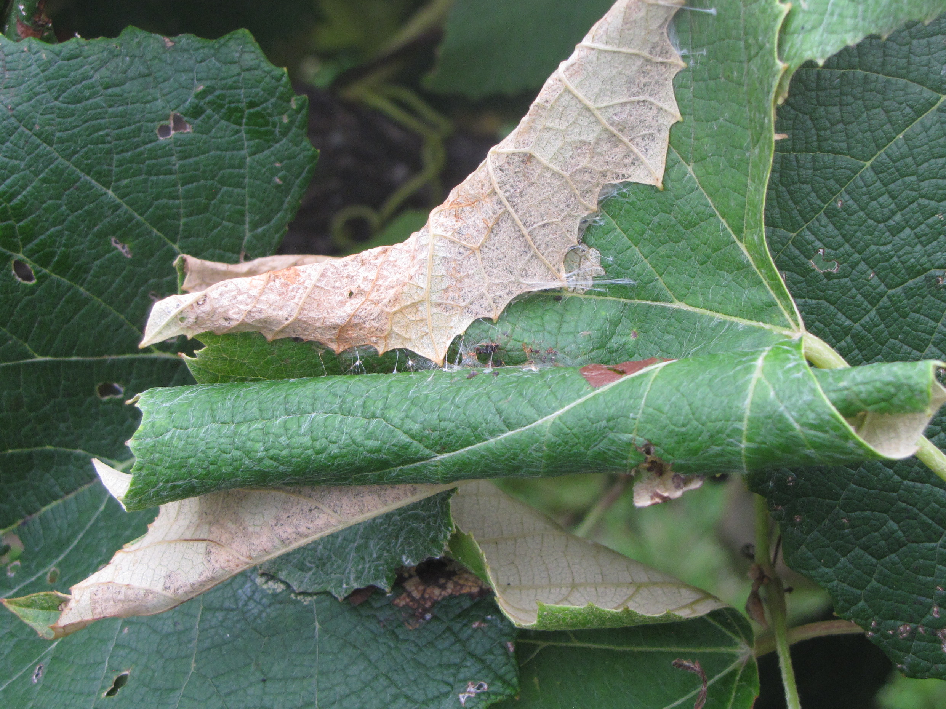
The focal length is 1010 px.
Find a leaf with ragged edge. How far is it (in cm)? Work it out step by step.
Location: (517, 424)
Edge pixels: (131, 443), (942, 398)
Span in the image = sqrt((942 - 131)^2 + (443 - 398)^2) = 812 px
True span: about 10.5 cm
Depth = focal length * true span / span in the image = 1010 * 10.5 / 812 = 13.1 cm
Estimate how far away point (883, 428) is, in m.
0.118
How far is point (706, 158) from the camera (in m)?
0.138
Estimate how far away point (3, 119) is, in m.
0.157
